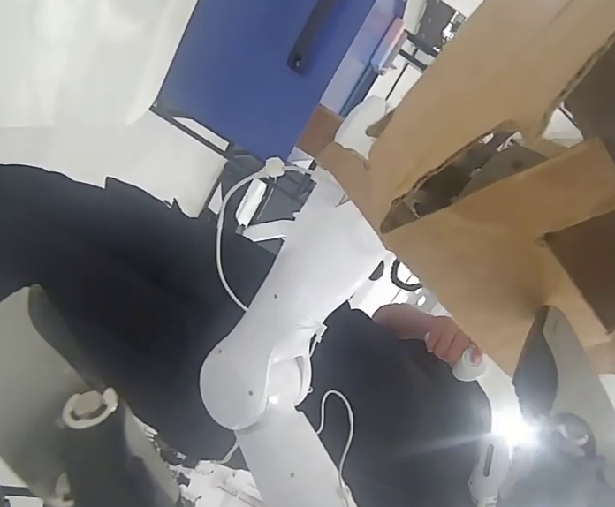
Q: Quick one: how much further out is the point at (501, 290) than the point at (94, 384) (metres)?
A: around 0.036m
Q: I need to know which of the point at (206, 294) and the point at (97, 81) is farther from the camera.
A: the point at (206, 294)
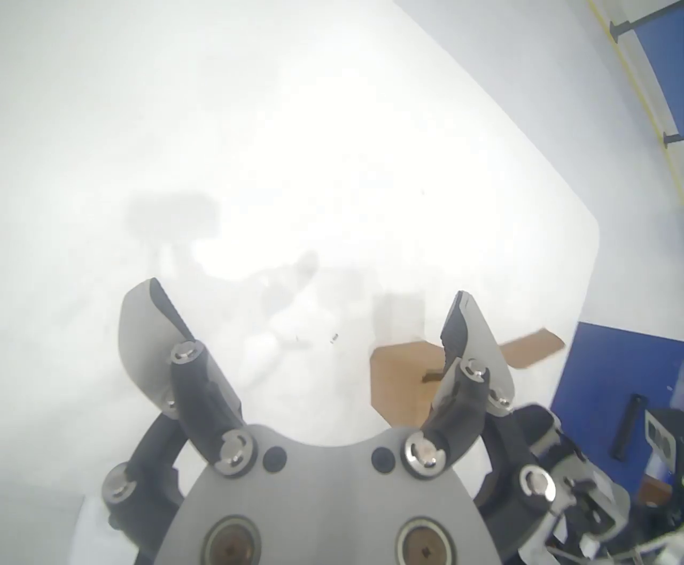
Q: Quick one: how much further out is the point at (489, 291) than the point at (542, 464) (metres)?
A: around 0.111m
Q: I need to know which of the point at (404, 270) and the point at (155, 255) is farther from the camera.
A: the point at (404, 270)
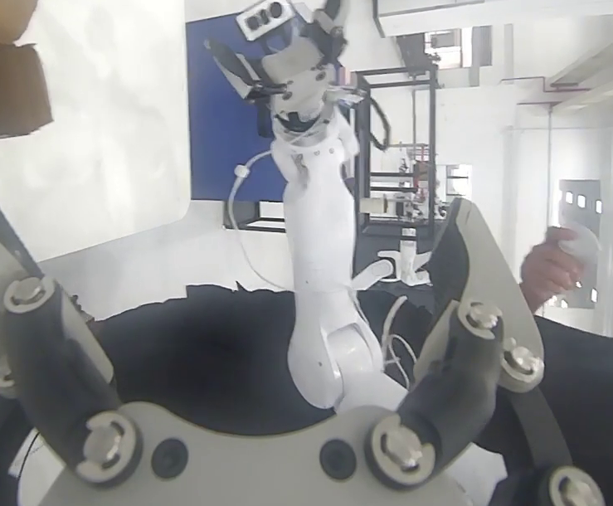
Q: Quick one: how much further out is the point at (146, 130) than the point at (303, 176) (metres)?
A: around 0.106m
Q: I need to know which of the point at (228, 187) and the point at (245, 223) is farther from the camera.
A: the point at (245, 223)
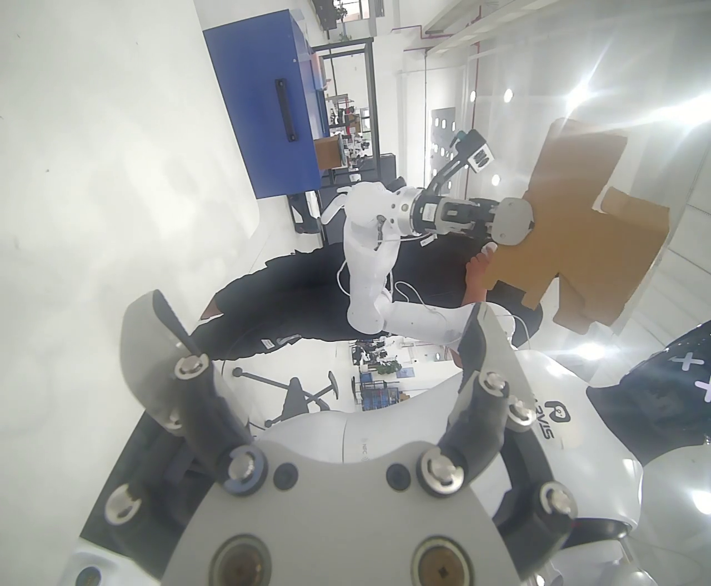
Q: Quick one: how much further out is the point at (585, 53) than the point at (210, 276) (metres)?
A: around 3.410m
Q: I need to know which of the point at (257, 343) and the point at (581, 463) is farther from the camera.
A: the point at (257, 343)
